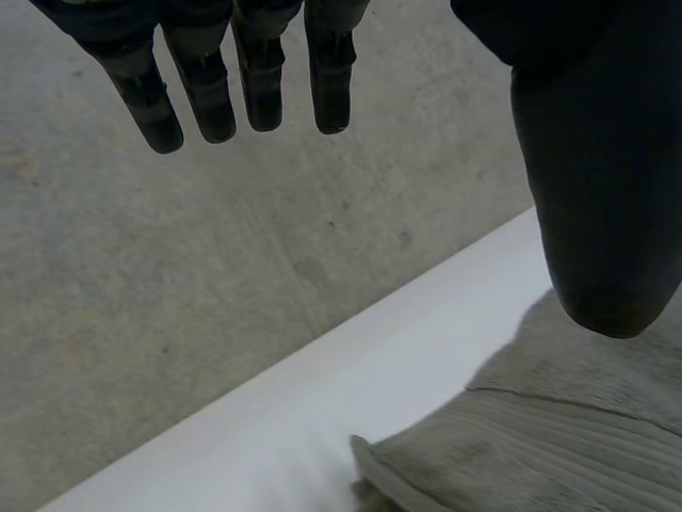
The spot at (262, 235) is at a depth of 643 mm.
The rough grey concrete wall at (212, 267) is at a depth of 615 mm.
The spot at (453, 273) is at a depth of 682 mm.
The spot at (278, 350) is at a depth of 646 mm.
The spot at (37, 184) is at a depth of 540 mm.
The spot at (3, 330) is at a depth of 523 mm.
